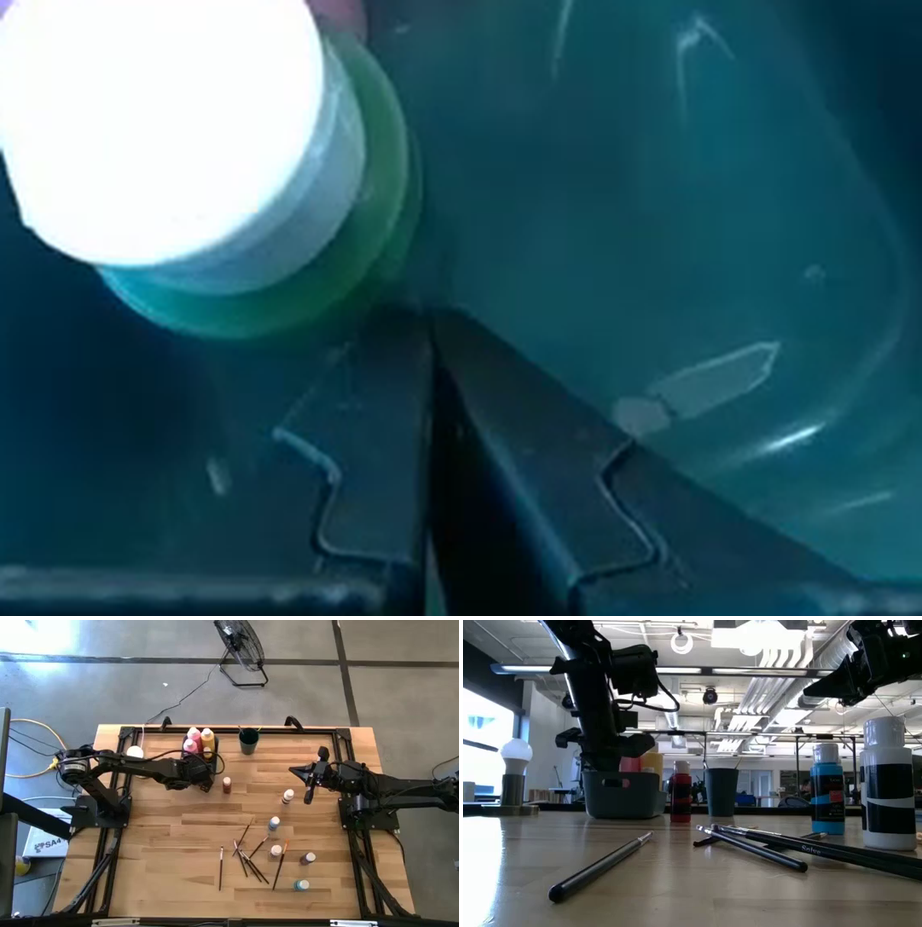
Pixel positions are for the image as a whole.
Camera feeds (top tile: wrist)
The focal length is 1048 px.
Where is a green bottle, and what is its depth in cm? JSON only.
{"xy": [213, 175], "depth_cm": 7.5}
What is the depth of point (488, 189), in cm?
17.2
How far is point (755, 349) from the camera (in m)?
0.16
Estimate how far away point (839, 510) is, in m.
0.15
